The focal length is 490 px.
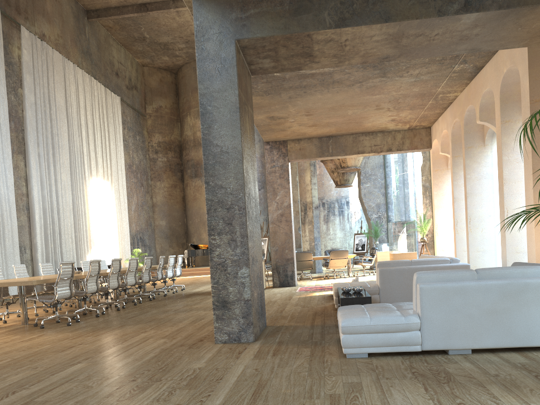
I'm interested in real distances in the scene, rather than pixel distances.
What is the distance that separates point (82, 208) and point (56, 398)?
54.9ft

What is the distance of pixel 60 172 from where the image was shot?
17.9 metres

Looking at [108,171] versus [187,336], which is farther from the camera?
[108,171]

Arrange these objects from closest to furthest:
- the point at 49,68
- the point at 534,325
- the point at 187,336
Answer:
1. the point at 534,325
2. the point at 187,336
3. the point at 49,68

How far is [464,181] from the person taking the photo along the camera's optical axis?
32.7 ft

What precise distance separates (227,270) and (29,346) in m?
2.74

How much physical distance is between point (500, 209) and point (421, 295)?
4532mm

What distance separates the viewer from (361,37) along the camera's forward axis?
568cm

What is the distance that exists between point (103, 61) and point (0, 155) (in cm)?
984

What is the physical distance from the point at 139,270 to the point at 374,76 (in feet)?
21.6

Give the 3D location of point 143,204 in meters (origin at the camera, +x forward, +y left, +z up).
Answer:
(26.17, 6.71, -0.14)

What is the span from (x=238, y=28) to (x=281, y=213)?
308 inches

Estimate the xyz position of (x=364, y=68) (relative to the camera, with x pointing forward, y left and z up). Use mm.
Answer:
(8364, -1542, 2151)

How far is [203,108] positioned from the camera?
551 cm

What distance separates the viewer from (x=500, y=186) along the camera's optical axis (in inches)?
313

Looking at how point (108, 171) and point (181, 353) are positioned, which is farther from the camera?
point (108, 171)

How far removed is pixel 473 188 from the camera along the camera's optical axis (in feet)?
32.2

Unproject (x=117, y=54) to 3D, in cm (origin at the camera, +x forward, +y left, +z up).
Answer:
(2488, 736, 706)

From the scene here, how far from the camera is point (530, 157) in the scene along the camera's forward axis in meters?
6.79

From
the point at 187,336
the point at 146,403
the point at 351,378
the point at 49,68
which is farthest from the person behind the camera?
the point at 49,68

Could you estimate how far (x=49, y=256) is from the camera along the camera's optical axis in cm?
1637

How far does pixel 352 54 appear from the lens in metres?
6.15

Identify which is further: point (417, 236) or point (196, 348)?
point (417, 236)
